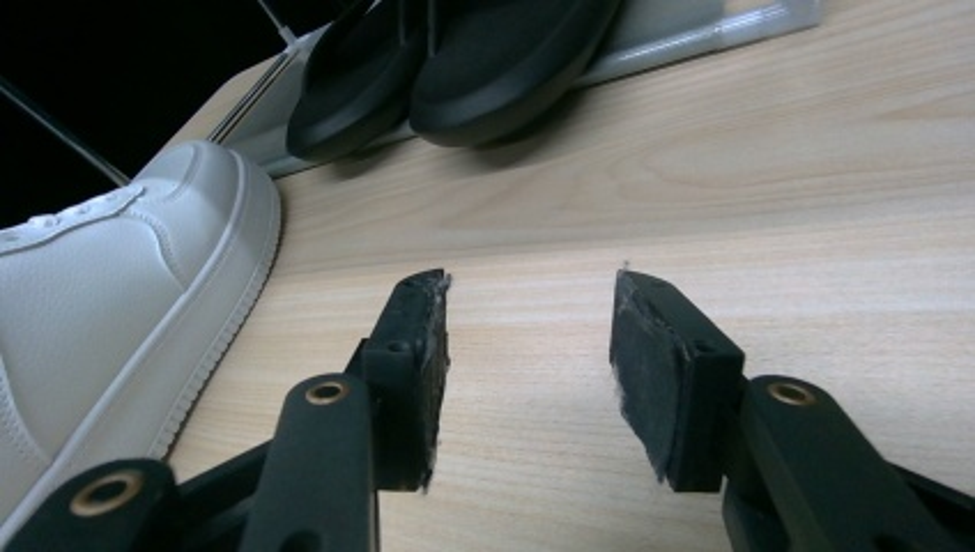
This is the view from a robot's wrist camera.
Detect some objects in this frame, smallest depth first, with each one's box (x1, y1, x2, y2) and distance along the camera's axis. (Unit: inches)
- black slipper: [409, 0, 621, 147], 7.8 in
- white sneaker: [0, 140, 281, 547], 7.9 in
- black slipper: [285, 0, 428, 163], 11.4 in

